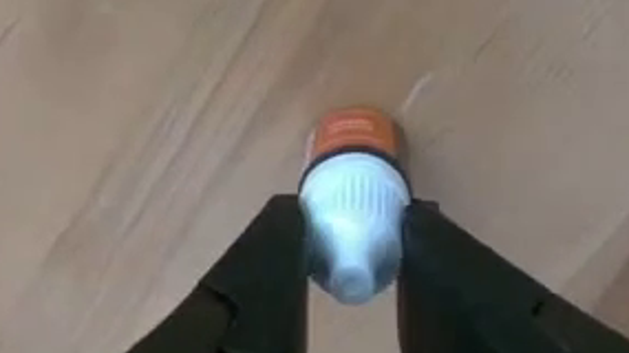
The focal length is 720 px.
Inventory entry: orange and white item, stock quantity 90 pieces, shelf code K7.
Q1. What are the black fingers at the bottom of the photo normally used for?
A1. They are used for grasping and holding objects.

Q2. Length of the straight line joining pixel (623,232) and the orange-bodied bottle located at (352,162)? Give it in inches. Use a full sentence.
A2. Taking depth into account, pixel (623,232) and the orange-bodied bottle located at (352,162) are 2.5 in apart.

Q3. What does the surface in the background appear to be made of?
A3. Light brown wood

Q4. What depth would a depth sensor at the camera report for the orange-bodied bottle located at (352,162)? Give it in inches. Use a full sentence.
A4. The range from the camera to the orange-bodied bottle located at (352,162) is 4.3 in.

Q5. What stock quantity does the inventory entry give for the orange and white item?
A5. 90 pieces

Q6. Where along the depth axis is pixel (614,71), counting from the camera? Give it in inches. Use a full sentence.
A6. Along the camera's viewing axis, pixel (614,71) is 5.1 in out.

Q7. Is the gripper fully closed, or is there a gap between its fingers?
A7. The gripper is partly open, with a gap between its fingers.

